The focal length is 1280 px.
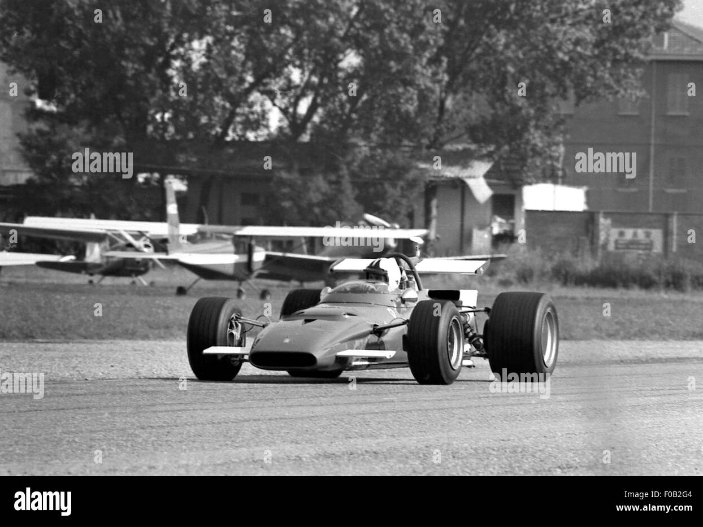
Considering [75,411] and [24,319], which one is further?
[24,319]

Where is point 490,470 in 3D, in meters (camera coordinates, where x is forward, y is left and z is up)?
(7.55, -0.82, -1.22)

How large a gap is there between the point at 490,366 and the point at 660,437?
3.84m

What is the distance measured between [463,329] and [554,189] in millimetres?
31235

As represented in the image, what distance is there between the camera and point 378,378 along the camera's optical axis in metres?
14.1

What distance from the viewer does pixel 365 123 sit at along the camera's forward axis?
4228cm

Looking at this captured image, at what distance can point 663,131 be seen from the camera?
45.1 meters

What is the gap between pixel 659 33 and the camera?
47.3 meters

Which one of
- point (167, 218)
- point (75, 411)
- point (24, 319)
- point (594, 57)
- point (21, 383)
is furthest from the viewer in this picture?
point (594, 57)

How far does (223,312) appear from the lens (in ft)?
42.5

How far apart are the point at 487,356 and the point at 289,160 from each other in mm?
29649

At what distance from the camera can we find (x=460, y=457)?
8015 millimetres

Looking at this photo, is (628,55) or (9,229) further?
(628,55)

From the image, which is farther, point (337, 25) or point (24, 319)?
point (337, 25)

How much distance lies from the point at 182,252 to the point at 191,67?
9.40 meters

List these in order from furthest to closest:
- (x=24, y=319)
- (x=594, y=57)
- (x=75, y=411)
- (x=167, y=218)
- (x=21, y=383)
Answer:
(x=594, y=57), (x=167, y=218), (x=24, y=319), (x=21, y=383), (x=75, y=411)

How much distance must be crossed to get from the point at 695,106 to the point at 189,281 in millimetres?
19163

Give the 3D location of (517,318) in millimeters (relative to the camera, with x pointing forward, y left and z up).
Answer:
(12568, -1638, -539)

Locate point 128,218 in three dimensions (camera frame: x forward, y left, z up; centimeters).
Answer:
(4167, 727, 146)

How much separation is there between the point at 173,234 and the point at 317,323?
23570 mm

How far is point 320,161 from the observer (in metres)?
42.2

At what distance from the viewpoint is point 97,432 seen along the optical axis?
9.08 metres

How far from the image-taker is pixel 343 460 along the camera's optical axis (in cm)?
788
